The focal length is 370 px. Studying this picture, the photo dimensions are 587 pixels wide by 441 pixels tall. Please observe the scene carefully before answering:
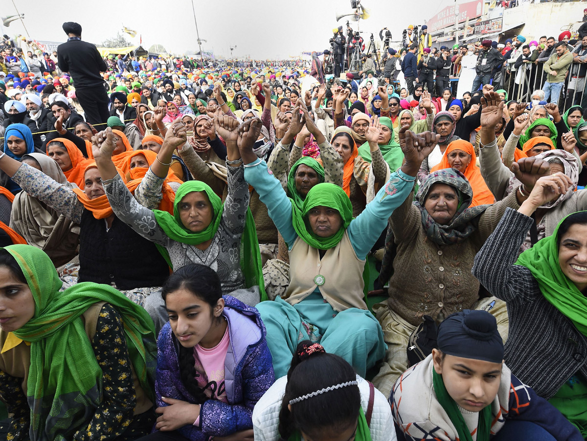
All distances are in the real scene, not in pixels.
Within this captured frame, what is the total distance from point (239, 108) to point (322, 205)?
322 inches

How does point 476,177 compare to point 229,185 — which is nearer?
point 229,185

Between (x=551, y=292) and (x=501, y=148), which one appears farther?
(x=501, y=148)

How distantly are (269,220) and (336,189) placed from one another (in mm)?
1183

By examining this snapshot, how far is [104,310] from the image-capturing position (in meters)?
1.67

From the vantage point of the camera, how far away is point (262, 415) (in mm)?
1422

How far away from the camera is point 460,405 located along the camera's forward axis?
140cm

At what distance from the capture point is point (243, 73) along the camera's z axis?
3975 cm

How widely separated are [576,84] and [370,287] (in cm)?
839

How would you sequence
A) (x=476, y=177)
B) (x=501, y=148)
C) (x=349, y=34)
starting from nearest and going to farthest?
1. (x=476, y=177)
2. (x=501, y=148)
3. (x=349, y=34)

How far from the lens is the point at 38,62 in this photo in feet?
67.3

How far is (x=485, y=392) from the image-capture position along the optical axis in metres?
1.32

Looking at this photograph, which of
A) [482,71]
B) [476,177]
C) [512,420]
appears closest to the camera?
[512,420]

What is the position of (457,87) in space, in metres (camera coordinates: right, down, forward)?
(5.35, -4.33, 12.04)

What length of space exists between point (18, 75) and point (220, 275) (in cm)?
2097

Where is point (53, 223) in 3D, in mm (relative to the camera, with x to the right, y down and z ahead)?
(-1894, 25, 2914)

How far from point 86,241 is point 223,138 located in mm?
1191

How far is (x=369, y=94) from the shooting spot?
10953 millimetres

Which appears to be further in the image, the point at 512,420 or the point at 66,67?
the point at 66,67

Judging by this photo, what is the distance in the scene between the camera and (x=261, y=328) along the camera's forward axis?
71.5 inches

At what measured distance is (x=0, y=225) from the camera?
245 cm

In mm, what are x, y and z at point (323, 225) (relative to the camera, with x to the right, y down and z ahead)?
(185, 32, 2303)

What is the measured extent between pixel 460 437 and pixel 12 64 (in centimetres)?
2473
